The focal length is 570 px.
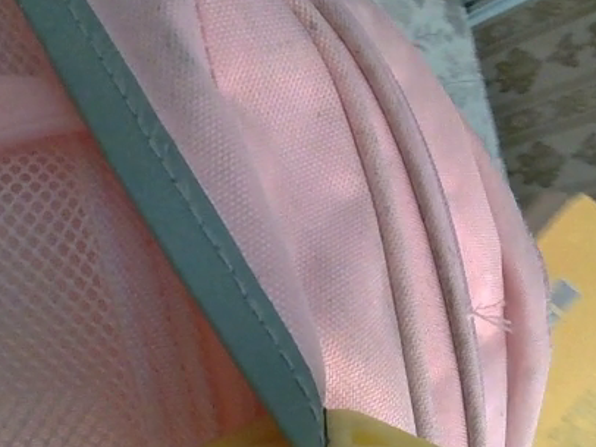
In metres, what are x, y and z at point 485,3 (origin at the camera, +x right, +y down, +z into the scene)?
(0.273, -0.321, 0.827)

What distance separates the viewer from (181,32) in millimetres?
91

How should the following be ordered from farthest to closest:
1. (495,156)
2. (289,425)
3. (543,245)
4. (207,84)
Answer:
(495,156), (543,245), (207,84), (289,425)

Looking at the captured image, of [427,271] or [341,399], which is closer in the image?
[341,399]

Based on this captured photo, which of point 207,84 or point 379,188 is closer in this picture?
point 207,84

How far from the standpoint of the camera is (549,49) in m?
0.796

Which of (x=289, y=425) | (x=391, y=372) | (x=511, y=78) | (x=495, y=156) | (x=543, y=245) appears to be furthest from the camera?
(x=511, y=78)

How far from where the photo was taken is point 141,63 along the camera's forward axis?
0.085 m

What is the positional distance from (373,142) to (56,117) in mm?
60

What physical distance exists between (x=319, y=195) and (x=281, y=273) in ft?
0.086

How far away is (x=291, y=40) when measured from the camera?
0.109 m

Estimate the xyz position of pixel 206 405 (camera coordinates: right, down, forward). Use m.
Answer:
(-0.013, 0.027, 0.084)

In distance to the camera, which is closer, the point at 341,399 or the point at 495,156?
the point at 341,399

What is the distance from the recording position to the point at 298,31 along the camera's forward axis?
11.0 cm

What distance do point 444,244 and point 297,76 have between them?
47 mm

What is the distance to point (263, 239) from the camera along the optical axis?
0.087 meters

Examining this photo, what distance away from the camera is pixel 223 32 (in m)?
0.099

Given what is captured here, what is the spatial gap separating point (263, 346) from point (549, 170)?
832 millimetres

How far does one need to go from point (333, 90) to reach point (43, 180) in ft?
0.191

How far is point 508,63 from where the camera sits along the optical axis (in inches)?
33.10

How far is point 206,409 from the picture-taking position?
8.4 cm

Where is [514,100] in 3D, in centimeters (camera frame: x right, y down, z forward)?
(32.0, -18.3, 83.9)

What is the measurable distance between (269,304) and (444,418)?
66mm
